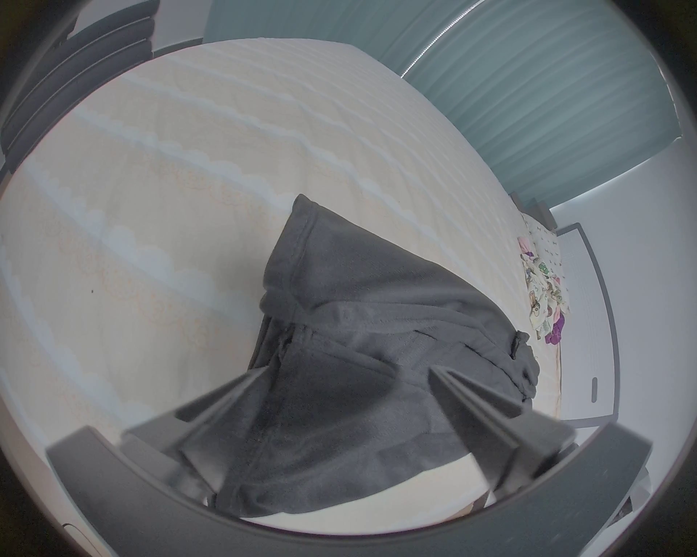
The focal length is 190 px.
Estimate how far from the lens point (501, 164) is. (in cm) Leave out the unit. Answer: 112.2
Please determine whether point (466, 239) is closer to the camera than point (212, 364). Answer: no
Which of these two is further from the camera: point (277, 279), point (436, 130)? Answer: point (436, 130)
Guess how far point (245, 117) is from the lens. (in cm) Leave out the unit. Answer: 13.3
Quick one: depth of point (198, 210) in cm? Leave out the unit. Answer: 9.3
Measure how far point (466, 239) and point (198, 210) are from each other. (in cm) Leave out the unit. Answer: 34.3
